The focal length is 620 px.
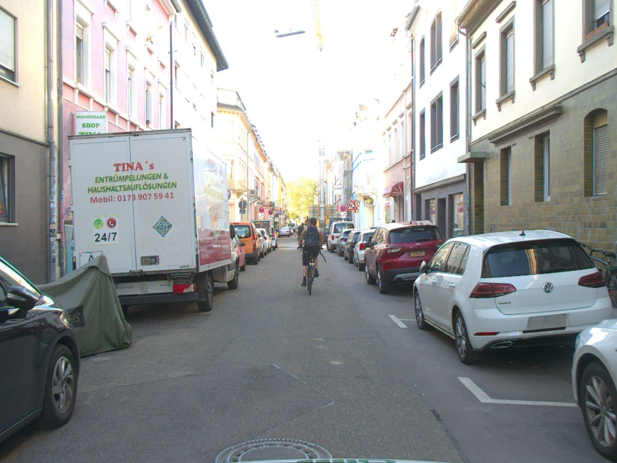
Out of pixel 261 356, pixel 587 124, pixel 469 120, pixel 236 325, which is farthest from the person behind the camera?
pixel 469 120

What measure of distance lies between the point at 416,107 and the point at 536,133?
657 inches

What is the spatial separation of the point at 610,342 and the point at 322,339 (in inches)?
190

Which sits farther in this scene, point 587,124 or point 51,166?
point 51,166

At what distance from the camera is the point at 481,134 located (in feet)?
66.5

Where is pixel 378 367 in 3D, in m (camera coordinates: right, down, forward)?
(0.78, 1.45, 6.94)

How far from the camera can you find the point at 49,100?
49.2ft

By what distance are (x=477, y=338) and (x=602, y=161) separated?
23.5ft

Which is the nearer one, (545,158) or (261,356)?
(261,356)

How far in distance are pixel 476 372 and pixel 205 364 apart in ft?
10.2

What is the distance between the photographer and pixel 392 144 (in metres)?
40.3

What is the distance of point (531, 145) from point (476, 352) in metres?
9.77

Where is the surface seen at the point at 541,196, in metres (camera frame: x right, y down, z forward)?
(5.78, -0.82, 15.40)

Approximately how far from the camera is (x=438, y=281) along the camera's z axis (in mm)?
8655

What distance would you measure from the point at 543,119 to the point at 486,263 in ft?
28.9

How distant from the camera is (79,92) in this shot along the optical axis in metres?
17.1

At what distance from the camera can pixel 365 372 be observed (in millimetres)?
6724

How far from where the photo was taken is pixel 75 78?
55.2 ft

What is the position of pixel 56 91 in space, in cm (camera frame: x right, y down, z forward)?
(-621, -328, 1537)

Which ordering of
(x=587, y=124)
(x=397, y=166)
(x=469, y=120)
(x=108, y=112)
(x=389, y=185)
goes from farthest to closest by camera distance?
(x=389, y=185)
(x=397, y=166)
(x=469, y=120)
(x=108, y=112)
(x=587, y=124)

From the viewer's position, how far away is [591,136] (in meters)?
12.7

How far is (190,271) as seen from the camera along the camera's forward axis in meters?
11.1

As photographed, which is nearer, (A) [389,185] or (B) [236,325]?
(B) [236,325]
